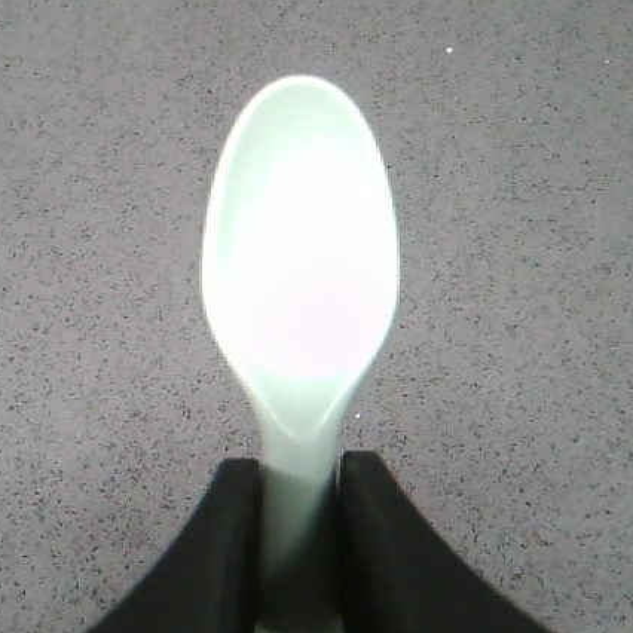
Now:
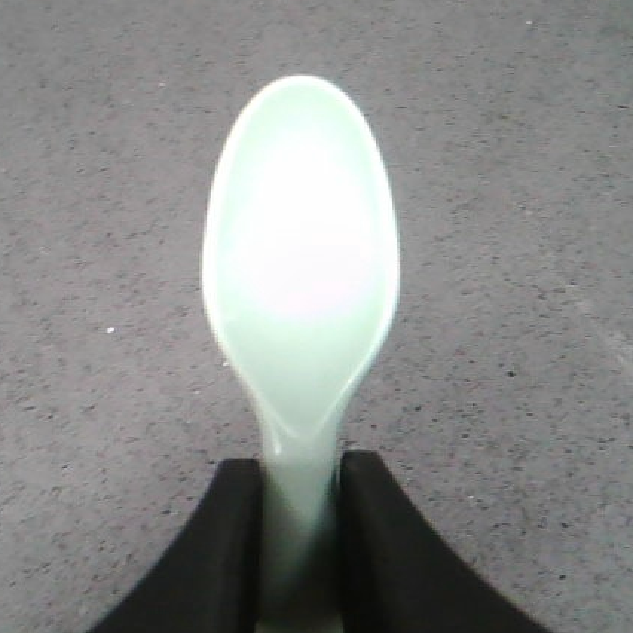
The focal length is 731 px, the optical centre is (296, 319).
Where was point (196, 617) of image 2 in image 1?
on the gripper
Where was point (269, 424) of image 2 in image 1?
moved
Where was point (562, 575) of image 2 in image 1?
out of view
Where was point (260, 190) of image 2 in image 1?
moved
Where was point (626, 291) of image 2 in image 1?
out of view
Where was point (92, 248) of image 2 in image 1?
[530, 193]
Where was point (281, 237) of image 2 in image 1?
moved
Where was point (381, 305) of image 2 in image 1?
moved
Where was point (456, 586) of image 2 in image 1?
on the gripper
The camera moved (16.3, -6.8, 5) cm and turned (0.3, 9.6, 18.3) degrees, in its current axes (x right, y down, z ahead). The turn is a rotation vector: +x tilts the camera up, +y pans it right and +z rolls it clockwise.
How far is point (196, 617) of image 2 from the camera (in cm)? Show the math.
Match in image 1: it moves with the camera, so can't triangulate
Estimated depth: about 7.4 cm
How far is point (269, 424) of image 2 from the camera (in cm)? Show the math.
Match in image 1: it moved, so can't triangulate
Estimated depth: about 11.2 cm
